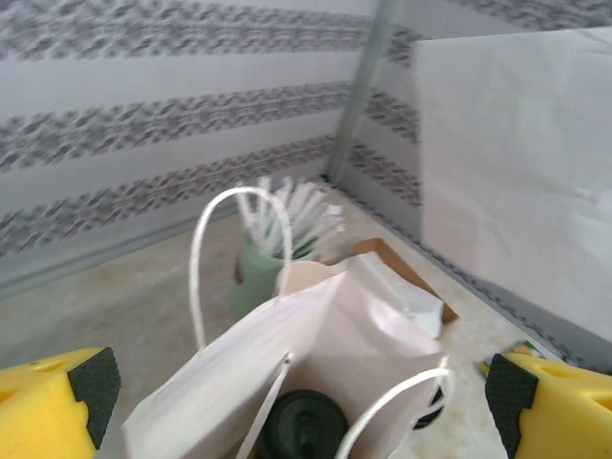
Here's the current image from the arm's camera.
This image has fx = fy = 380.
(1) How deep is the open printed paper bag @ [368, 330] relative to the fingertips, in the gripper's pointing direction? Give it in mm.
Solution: About 193 millimeters
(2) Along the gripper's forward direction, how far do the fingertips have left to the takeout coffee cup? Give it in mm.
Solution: About 173 millimeters
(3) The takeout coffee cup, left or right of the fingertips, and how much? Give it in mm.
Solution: Right by 3 millimeters
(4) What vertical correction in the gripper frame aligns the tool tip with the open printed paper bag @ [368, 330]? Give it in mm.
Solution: Down by 152 millimeters
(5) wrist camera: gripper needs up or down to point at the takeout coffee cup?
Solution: Down
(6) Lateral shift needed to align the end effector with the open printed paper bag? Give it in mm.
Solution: Right by 59 millimeters
